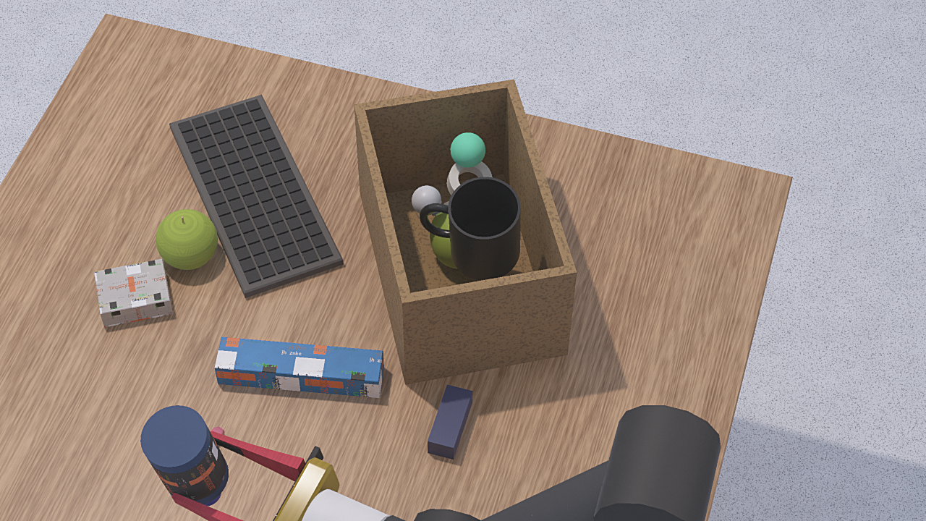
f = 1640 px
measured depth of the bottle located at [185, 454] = 1.54 metres
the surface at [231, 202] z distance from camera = 2.10 metres
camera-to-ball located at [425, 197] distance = 1.98 metres
